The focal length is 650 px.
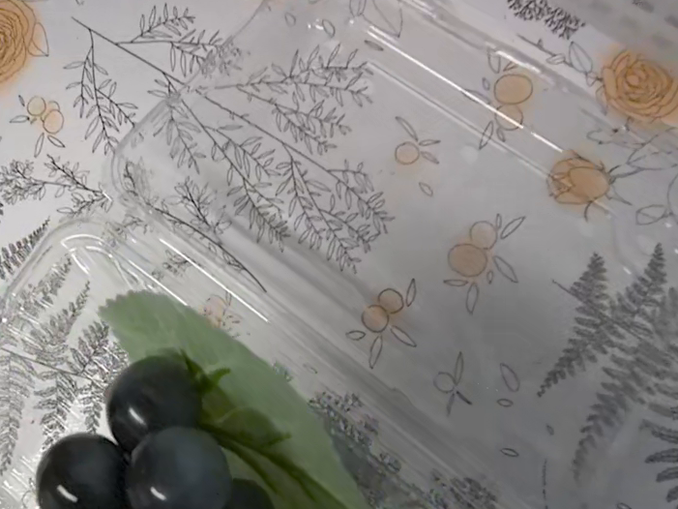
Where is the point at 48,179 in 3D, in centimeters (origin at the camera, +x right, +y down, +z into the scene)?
(-11.8, -2.9, 25.3)

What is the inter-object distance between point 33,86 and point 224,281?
0.115 metres

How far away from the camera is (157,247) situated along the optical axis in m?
0.246

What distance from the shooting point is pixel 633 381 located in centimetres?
23.9

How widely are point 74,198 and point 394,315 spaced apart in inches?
5.15

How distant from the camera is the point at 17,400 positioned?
22.6 cm

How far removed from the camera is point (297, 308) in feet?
0.792

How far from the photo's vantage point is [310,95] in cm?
26.6

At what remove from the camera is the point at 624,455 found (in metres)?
0.232

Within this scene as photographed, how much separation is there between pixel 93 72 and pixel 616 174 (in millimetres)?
198

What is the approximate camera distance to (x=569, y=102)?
0.268 meters

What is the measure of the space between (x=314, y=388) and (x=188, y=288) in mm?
59

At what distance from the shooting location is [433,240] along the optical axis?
0.251 meters

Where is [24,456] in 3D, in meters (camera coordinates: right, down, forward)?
(-0.118, 0.070, 0.220)

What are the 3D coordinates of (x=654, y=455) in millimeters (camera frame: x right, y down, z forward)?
(98, 63, 232)

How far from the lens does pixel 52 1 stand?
275 mm

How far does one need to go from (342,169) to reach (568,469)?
0.405 feet

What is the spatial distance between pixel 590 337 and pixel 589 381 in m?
0.014

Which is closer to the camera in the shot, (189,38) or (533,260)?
(533,260)
